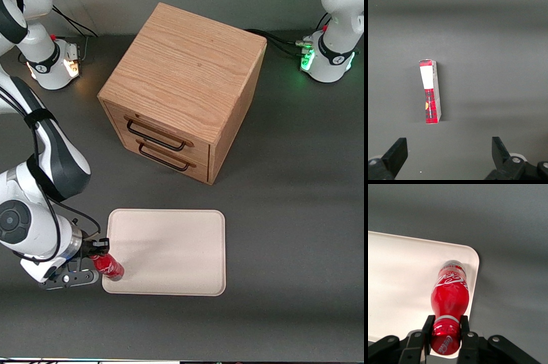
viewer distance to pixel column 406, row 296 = 13 inches.
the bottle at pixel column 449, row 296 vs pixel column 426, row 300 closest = The bottle at pixel column 449, row 296.
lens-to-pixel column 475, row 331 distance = 13 inches.
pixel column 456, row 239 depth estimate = 12 inches.
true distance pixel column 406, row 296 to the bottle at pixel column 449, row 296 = 8 inches.
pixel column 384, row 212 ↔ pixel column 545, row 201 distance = 14 inches.
